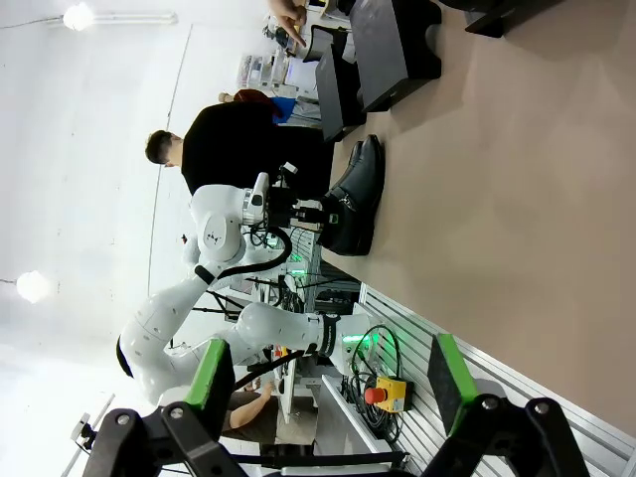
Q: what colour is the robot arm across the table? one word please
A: white
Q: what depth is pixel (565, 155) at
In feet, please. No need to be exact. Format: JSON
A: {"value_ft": 1}
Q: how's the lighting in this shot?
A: bright, with overexposed ceiling lights
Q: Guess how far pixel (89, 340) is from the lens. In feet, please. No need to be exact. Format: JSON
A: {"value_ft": 14}
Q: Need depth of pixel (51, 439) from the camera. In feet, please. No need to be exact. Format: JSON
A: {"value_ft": 7}
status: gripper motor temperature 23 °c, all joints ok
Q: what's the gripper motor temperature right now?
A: 23 °c
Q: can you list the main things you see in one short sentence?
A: there's a robot arm, black shoes, dark boxes, a table, an emergency stop button, cables and some people in the background.
